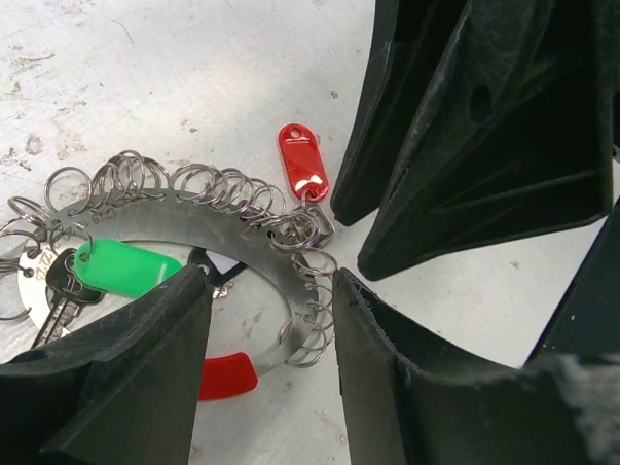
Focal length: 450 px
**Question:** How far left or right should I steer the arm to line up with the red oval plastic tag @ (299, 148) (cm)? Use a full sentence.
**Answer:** The horizontal offset in the image from the tool tip to the red oval plastic tag @ (299, 148) is 1.3 cm to the right.

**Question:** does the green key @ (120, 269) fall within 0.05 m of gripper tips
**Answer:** No.

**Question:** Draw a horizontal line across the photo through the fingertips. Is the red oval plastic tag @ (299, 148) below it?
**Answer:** No.

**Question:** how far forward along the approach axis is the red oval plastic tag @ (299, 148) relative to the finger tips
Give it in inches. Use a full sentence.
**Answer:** In the gripper's forward direction, the gap from the tips to the red oval plastic tag @ (299, 148) measures 4.3 in.

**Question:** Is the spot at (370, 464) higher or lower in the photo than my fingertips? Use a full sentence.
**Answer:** In the photo, the spot at (370, 464) appears lower than the fingertips.

